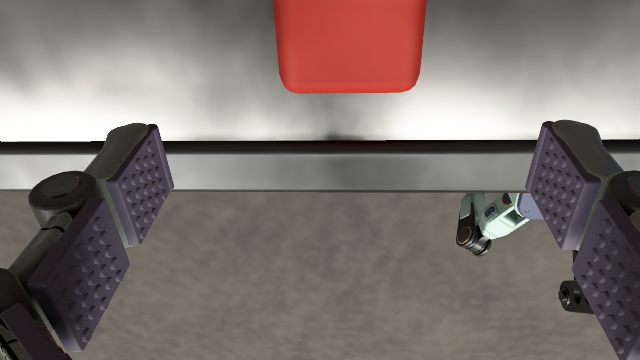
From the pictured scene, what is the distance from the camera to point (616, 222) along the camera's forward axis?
0.314 feet

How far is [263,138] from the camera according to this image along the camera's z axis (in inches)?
7.69

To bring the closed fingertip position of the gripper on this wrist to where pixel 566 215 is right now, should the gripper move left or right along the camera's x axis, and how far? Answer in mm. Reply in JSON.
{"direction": "right", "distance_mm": 52}

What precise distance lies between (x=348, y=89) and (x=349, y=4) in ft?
0.10

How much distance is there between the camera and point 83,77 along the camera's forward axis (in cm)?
18.3

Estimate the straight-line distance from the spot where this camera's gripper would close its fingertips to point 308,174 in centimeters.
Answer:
6.1

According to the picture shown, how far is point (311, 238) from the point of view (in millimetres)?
1447

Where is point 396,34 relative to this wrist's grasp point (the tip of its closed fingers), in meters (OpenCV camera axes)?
(0.017, -0.039, 0.014)

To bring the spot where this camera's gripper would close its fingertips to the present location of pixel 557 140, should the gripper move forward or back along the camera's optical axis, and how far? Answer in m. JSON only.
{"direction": "back", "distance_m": 0.019}

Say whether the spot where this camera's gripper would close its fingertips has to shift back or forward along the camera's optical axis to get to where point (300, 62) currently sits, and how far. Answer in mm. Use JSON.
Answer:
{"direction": "forward", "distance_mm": 21}

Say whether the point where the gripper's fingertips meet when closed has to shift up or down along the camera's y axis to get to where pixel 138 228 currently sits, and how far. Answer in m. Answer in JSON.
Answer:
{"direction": "down", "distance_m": 0.021}

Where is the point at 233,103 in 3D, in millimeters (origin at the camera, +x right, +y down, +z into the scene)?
(-34, -30, 187)

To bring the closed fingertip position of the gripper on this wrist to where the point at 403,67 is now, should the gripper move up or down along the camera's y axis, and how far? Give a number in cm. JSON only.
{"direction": "up", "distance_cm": 3.0}

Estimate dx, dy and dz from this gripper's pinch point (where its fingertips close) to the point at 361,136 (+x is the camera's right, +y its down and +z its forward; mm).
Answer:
(9, -10, 53)

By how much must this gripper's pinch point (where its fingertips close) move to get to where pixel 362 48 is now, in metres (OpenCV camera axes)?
(0.007, -0.036, 0.017)

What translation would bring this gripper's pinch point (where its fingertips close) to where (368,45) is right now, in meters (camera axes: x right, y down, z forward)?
(0.008, -0.036, 0.017)

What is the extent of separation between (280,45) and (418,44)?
4.6 cm

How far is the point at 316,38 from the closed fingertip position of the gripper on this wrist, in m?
0.04

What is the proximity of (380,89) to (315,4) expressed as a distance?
0.04 metres

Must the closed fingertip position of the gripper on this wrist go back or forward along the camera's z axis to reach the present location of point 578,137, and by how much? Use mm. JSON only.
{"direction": "back", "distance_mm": 20}
